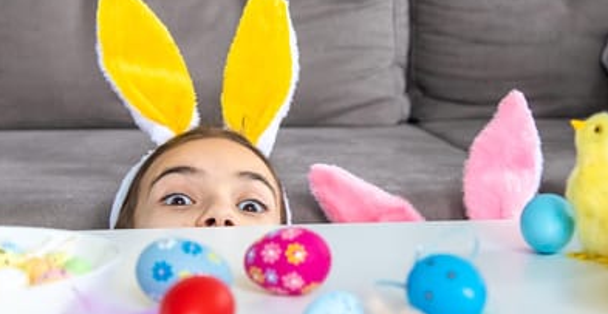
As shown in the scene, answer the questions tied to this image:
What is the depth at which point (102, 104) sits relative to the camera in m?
2.26

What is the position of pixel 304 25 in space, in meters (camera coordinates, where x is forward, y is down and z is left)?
(2.31, -0.22, 0.00)

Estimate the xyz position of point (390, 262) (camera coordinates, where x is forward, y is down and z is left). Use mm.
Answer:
(1044, 79, -65)

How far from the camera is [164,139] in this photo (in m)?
1.71

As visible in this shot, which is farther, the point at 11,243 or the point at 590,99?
the point at 590,99

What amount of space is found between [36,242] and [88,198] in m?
0.67

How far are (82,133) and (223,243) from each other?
44.8 inches

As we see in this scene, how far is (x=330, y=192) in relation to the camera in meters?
1.71

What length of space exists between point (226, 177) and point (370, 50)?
38.5 inches

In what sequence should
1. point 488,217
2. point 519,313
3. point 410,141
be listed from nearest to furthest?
point 519,313, point 488,217, point 410,141

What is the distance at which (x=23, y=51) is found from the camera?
89.0 inches

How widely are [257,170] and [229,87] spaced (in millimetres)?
369

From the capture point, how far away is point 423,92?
8.00 ft

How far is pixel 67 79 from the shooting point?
2250mm

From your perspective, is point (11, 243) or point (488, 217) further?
point (488, 217)

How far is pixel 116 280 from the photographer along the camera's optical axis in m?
0.99

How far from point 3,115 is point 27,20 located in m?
0.16

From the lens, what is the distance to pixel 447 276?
86 centimetres

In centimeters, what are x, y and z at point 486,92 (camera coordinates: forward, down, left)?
(239, -11, -31)

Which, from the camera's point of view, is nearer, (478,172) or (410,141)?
(478,172)

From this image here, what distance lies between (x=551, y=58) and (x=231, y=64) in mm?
792

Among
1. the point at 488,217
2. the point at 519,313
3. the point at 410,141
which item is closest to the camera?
the point at 519,313

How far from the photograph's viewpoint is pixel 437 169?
190cm
